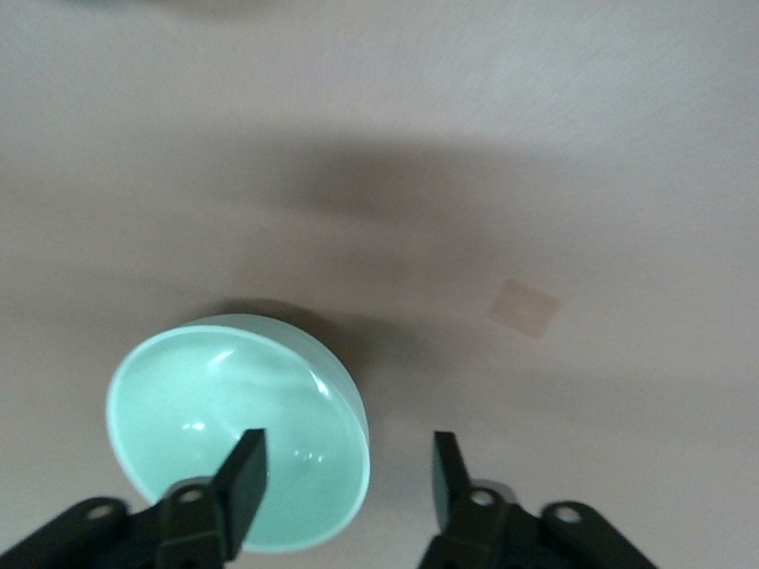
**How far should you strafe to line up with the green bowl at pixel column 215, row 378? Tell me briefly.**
About 8.0 cm to the left.

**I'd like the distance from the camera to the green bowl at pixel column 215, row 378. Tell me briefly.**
25.0 cm from the camera.

